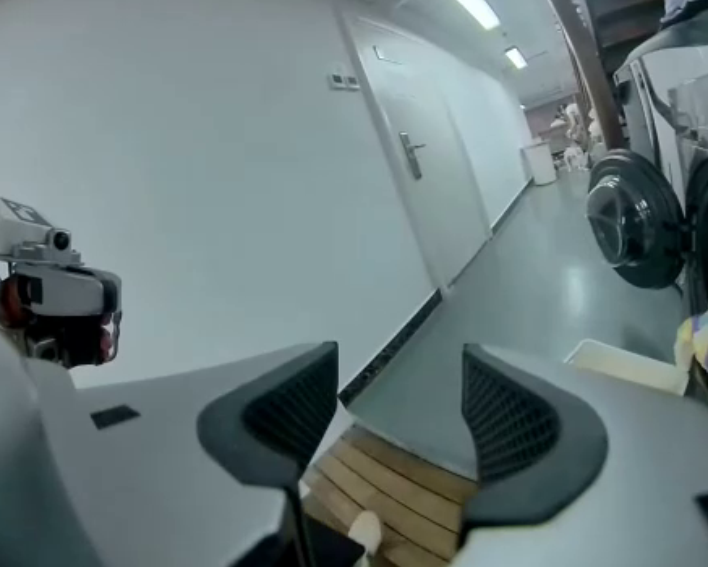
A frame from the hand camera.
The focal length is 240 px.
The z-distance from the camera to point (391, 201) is 1.33m.
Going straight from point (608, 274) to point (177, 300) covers 1.96m.
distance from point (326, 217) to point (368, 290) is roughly 0.42m
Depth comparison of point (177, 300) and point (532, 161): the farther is point (532, 161).
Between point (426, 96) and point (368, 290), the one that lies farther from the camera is point (426, 96).
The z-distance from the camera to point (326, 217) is 1.09m.
